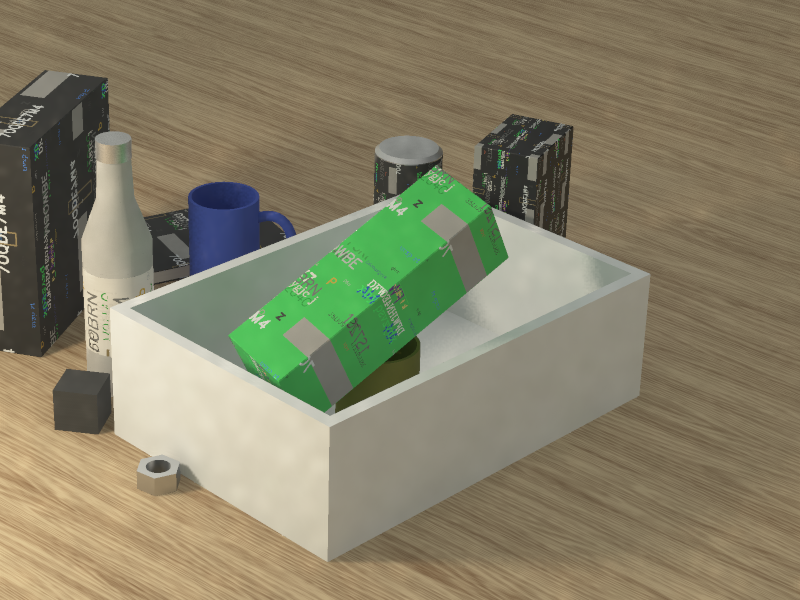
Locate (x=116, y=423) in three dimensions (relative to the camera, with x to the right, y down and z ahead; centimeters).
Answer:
(-23.8, 10.4, 174.3)

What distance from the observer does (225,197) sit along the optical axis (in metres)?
1.976

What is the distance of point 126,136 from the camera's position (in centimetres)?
173.1

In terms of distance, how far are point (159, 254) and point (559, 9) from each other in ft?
3.011

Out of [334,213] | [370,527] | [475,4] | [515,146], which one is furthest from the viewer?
[475,4]

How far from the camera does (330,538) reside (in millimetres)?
1582

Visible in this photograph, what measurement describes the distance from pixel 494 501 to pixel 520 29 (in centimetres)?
113.1

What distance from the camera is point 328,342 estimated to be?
1.611m

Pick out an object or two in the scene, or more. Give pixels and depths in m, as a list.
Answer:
- block (82, 401): 1.736 m

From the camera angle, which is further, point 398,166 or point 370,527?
point 398,166

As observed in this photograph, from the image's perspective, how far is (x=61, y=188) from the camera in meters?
1.853

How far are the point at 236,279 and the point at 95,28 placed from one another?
95.4cm

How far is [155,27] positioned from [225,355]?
94.9 cm

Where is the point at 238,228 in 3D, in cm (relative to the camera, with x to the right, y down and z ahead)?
(-15.0, -6.6, 192.6)

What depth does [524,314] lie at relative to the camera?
6.199 ft

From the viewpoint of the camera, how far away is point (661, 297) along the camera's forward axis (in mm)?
2007

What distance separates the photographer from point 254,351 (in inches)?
63.87
